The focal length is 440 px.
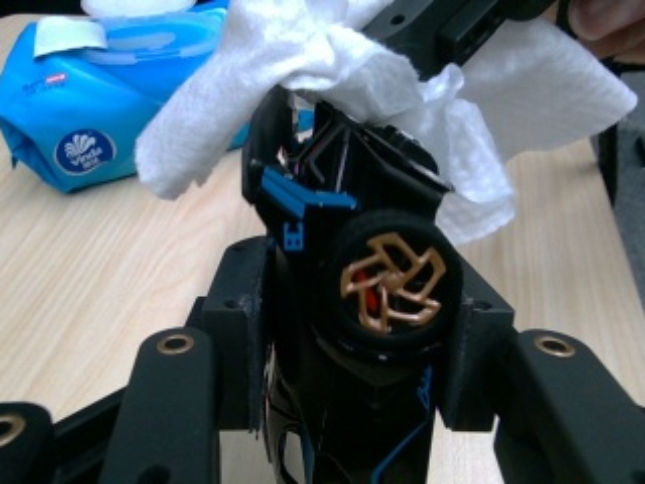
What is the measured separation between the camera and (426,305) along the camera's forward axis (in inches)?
3.00

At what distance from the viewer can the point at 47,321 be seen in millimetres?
223

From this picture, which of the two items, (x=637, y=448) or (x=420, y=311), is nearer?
(x=637, y=448)

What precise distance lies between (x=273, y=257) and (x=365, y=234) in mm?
26

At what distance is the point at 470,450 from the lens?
184 millimetres

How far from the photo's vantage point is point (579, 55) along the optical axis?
11.0 centimetres

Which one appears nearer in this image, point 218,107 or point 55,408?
point 218,107

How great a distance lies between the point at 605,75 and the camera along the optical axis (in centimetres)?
11.4

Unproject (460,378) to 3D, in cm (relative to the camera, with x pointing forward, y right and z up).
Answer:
(7.6, 2.3, -2.3)

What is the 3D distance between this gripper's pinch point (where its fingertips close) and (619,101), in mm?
85

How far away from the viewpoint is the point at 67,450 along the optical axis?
5.9cm

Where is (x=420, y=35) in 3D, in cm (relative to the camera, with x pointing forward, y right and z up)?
(9.1, 2.0, 4.3)

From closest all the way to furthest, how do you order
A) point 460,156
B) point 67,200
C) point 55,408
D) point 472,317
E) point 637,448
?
point 637,448, point 472,317, point 460,156, point 55,408, point 67,200

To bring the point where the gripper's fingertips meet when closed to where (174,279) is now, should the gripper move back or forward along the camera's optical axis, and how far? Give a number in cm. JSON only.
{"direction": "forward", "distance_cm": 12.8}

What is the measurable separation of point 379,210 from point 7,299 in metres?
0.247

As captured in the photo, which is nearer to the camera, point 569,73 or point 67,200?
point 569,73

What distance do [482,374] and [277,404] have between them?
0.138 feet

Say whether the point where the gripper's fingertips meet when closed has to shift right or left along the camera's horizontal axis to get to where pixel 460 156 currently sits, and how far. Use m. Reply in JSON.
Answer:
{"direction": "right", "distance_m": 0.030}

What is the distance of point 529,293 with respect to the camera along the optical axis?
0.233m

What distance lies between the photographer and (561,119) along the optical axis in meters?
0.122

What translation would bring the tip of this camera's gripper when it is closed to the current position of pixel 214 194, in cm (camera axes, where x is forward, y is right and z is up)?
(17.1, -7.5, 3.8)

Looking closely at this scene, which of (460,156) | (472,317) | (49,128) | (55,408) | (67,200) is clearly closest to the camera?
(472,317)

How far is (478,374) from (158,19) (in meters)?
0.310

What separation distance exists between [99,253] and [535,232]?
0.257m

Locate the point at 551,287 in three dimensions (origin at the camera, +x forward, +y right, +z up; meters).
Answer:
(0.235, 0.119, -0.024)

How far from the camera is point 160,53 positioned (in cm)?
26.8

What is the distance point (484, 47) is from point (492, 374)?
0.078m
